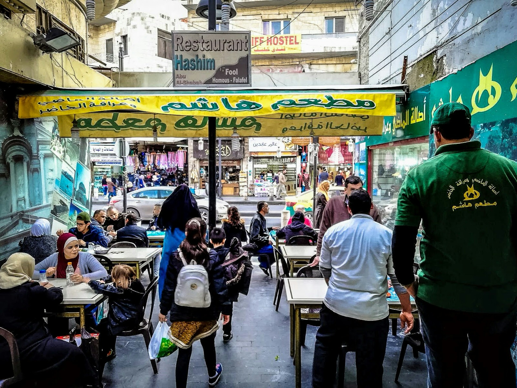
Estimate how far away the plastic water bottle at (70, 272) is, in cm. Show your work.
Edges: (69, 261), (69, 286)
Actual size ≈ 27.9 cm
Apparent size = 286 - 261 = 25 px
Focal length ≈ 370 px
Depth = focal length × actual size / apparent size = 370 × 27.9 / 25 = 412.9 cm
